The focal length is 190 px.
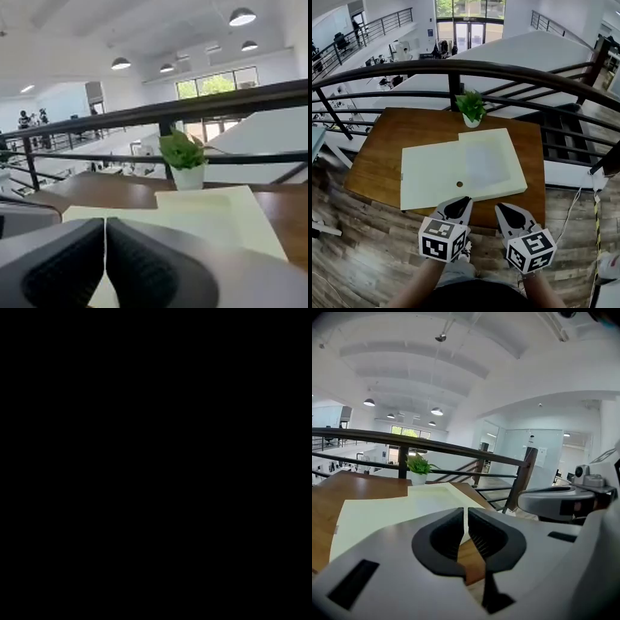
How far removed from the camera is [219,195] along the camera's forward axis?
0.476 m

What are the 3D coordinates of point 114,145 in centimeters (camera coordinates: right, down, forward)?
(-122.1, -24.3, 586.9)

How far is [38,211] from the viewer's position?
136mm

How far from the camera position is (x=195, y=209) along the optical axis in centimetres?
51.3

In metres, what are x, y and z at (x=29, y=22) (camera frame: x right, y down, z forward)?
(-2.665, -2.957, 3.083)

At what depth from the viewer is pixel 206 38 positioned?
18.032ft

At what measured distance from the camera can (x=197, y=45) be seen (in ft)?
18.730

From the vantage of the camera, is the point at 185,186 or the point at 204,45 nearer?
the point at 185,186

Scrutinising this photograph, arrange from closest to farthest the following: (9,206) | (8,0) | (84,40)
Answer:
(9,206)
(8,0)
(84,40)

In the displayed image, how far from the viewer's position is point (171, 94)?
20.308 feet

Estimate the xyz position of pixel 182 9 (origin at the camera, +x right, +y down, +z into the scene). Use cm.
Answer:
(89.9, -354.7, 413.2)

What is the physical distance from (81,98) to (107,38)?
1939 mm

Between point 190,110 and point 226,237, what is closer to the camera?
point 226,237

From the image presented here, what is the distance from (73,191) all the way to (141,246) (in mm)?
751

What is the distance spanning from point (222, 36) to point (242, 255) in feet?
22.271

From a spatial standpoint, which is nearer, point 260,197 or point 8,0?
point 260,197

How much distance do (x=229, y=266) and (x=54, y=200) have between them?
0.748 meters

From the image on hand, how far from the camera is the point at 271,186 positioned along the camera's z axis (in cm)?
58.4

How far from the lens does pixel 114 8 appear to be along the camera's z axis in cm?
362.1

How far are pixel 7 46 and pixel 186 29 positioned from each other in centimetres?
491.9

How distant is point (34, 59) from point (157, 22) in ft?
11.083

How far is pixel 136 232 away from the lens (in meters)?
0.092

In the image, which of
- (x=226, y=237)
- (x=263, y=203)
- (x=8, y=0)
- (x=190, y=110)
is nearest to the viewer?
(x=226, y=237)
